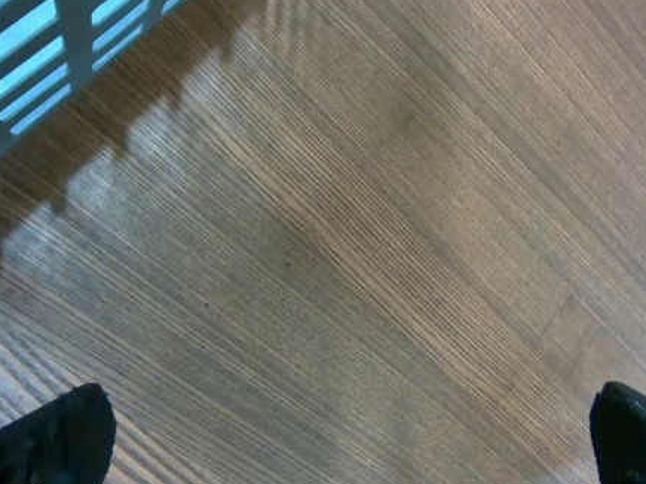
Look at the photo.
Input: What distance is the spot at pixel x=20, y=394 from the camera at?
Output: 21.6 centimeters
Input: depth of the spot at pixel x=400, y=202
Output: 28.2 centimeters
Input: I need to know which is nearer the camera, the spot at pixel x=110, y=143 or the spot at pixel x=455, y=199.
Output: the spot at pixel x=110, y=143
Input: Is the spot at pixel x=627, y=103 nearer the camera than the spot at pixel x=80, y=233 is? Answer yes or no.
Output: no
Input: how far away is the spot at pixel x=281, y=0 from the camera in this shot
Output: 26.7 centimeters
